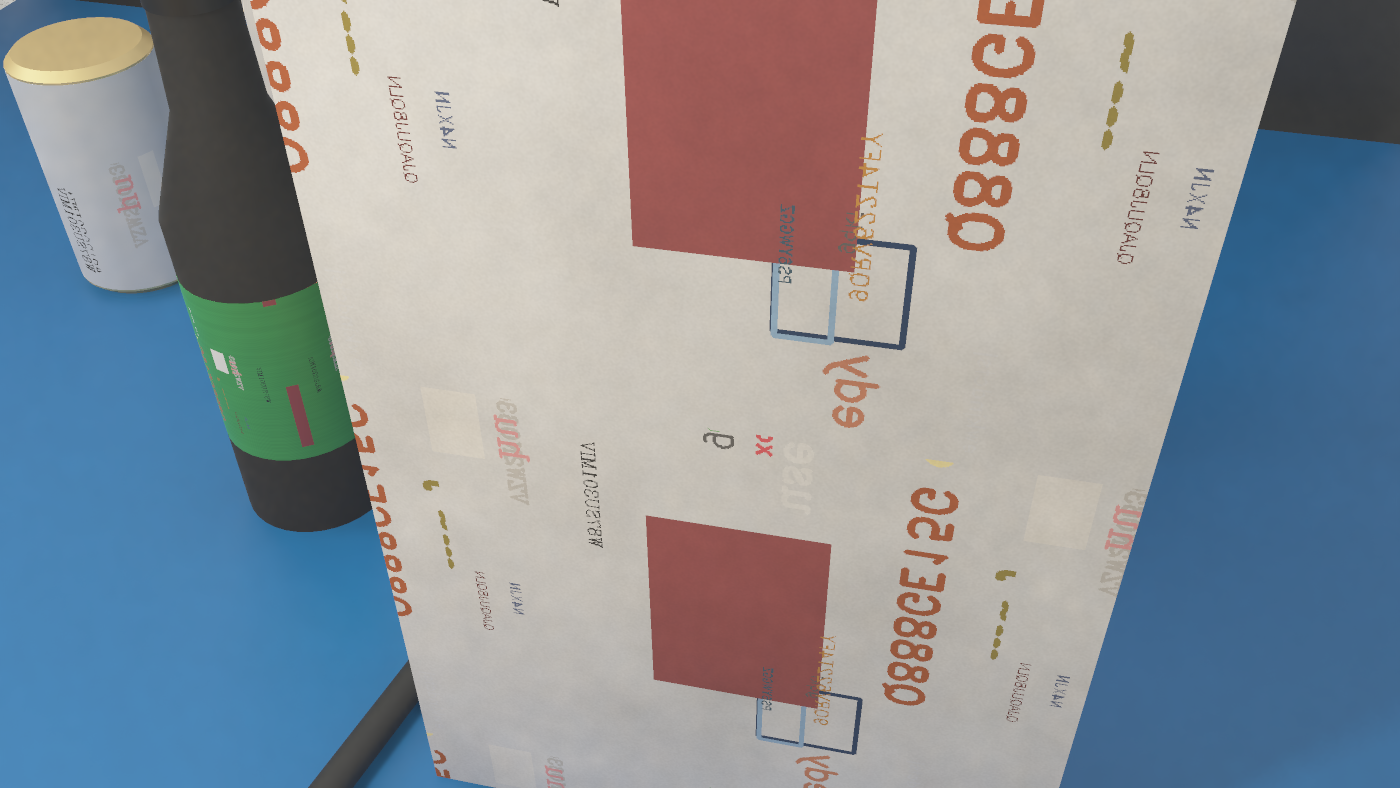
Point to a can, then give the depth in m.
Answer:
[99,143], 0.598 m

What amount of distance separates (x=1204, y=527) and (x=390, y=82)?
0.392 metres

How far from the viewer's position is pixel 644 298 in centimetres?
28.7

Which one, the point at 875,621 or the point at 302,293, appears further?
the point at 302,293

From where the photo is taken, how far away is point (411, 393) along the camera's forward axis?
0.323 metres

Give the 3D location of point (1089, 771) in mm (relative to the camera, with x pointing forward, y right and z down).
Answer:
(437, 132, 128)

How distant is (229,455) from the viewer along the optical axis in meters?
0.562

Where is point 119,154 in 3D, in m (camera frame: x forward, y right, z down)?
(0.605, -0.273, -0.112)

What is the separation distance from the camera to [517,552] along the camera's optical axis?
13.89 inches

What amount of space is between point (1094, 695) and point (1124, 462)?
0.666 feet

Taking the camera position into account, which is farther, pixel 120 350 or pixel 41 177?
pixel 41 177

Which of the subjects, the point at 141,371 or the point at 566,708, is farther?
the point at 141,371

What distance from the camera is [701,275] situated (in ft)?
0.918

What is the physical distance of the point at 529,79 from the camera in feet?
0.848

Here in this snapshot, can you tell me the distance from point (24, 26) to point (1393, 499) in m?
0.899

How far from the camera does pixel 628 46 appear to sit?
249 millimetres

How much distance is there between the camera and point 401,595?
377 mm

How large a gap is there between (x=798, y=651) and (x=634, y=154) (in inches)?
6.08
